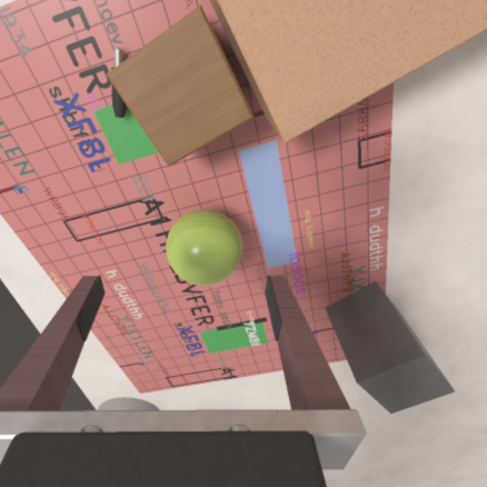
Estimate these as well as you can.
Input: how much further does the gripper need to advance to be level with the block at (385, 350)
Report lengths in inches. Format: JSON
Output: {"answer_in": 2}
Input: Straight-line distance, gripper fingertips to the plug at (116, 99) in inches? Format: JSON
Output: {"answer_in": 5}
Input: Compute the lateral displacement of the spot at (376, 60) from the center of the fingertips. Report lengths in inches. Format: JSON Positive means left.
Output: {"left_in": -3}
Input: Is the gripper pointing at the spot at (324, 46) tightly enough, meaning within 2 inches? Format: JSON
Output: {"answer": false}
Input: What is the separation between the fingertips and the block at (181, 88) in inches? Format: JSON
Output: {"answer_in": 4}
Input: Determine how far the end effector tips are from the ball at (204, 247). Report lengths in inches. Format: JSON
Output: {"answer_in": 3}
